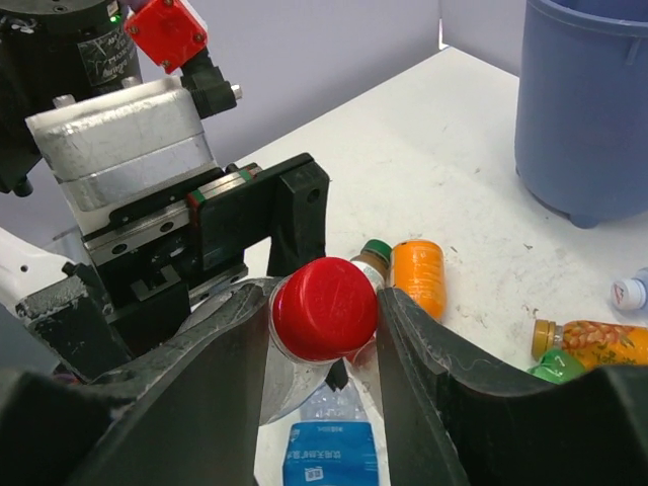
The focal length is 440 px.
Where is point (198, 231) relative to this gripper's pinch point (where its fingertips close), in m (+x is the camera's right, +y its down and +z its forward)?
(-0.052, -0.023, 0.037)

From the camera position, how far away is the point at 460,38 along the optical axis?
0.867 m

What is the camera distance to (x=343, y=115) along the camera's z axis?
2.657 ft

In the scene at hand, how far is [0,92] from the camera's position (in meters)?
0.187

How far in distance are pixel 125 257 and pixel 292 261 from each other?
7.7 cm

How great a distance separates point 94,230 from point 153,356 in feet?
0.343

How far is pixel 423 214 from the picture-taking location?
2.045 ft

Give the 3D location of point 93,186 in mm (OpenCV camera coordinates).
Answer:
(-77, -19, 146)

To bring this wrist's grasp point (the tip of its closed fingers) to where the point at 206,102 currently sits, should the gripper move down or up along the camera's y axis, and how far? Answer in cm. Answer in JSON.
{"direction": "up", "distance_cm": 6.5}

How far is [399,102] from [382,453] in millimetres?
602

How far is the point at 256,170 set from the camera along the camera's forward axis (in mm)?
194

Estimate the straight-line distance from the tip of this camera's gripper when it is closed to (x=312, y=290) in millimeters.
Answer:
19

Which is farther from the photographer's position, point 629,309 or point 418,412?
point 629,309

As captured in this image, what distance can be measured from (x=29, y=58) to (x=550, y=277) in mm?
533

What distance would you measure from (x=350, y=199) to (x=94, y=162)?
1.774 feet

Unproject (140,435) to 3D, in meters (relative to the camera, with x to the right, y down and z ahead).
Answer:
(-0.020, 0.021, 0.049)

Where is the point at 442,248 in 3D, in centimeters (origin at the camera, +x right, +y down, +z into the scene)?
(15.7, 0.7, 57.9)

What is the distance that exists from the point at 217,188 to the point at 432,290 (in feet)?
1.150

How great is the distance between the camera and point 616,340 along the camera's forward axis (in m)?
0.397

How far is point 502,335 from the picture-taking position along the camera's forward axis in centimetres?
48.7

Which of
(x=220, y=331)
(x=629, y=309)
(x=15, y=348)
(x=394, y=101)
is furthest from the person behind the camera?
(x=394, y=101)

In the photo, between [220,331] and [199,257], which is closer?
[220,331]

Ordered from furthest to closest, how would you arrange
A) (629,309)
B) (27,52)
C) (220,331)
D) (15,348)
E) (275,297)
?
(15,348) → (629,309) → (27,52) → (275,297) → (220,331)

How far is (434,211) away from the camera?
62.3 centimetres

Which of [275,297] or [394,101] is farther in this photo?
[394,101]

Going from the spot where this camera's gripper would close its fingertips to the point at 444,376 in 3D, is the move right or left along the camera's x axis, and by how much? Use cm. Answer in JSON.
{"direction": "right", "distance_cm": 2.1}

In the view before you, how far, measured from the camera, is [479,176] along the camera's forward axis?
0.649 m
